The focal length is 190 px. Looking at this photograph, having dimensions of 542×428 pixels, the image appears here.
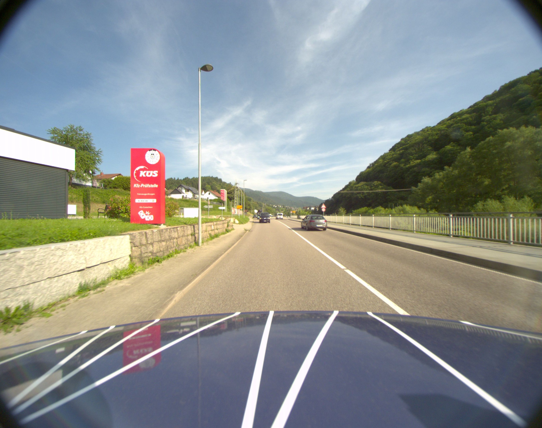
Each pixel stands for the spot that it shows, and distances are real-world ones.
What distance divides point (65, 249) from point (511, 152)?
3404 inches

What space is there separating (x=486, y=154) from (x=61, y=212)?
94.5 m

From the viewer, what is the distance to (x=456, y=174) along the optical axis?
220 feet

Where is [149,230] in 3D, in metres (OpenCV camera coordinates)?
(-4.37, 0.51, 6.78)

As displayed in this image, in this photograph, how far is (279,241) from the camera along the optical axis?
11340 mm

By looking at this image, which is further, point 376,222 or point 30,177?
point 376,222

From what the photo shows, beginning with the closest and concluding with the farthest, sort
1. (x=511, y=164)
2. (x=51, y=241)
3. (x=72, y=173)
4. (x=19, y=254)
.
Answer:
(x=19, y=254) → (x=51, y=241) → (x=72, y=173) → (x=511, y=164)

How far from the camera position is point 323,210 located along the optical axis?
3283 centimetres

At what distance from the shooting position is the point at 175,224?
31.0ft

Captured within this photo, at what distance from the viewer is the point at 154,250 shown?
5793mm

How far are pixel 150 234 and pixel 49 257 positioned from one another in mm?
3049

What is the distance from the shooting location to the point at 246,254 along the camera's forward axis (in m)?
8.03

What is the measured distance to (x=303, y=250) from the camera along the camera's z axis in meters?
8.69

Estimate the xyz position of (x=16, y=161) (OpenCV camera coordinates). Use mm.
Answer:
(-9244, -1994, 6890)

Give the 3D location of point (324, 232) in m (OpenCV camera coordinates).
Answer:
(4.46, 1.40, 16.31)

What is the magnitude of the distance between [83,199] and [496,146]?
90.2 meters

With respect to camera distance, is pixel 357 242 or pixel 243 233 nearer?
pixel 357 242

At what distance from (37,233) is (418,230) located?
52.0 ft

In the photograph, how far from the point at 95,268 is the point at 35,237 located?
1.60m

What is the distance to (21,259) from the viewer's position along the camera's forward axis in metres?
3.07

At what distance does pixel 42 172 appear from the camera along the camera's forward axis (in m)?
7.61

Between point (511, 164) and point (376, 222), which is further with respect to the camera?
point (511, 164)

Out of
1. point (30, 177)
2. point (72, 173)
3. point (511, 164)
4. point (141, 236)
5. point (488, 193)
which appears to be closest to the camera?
point (141, 236)
